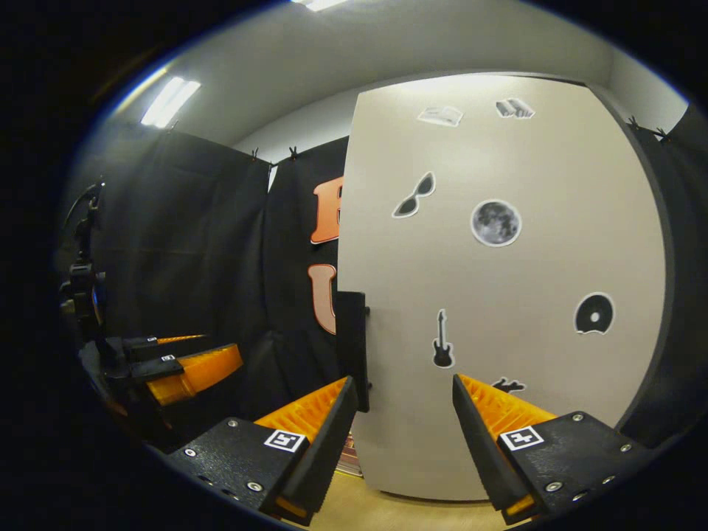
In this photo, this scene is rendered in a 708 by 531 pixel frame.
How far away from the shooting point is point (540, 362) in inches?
5.90

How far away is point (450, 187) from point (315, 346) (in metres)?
0.75

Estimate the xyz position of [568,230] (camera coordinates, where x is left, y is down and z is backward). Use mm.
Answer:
(-193, -40, -149)

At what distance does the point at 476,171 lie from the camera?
205 millimetres

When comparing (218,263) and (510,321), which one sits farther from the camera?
(218,263)

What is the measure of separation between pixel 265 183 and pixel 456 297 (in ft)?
3.78

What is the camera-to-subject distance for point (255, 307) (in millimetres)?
897

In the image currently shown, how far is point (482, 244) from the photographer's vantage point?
0.20 m

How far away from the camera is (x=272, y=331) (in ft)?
2.82

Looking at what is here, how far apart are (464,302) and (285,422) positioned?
185 mm

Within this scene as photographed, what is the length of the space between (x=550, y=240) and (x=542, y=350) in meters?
0.12

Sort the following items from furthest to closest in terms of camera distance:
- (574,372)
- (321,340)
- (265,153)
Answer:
(265,153)
(321,340)
(574,372)

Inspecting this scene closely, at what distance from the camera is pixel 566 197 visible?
0.495ft

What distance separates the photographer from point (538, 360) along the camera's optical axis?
0.499ft

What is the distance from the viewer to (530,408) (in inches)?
2.69

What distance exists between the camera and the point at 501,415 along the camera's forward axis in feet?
0.24

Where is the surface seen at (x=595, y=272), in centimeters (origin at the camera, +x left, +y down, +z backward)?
(-21.3, 0.5, -13.0)

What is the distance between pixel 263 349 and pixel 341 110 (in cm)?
175.3

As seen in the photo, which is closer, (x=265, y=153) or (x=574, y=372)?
(x=574, y=372)

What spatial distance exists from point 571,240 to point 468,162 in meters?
0.14

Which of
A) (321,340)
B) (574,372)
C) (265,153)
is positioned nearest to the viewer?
(574,372)

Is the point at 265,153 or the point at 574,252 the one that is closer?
the point at 574,252

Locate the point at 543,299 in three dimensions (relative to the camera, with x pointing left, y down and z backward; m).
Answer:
(-0.166, 0.035, -0.159)
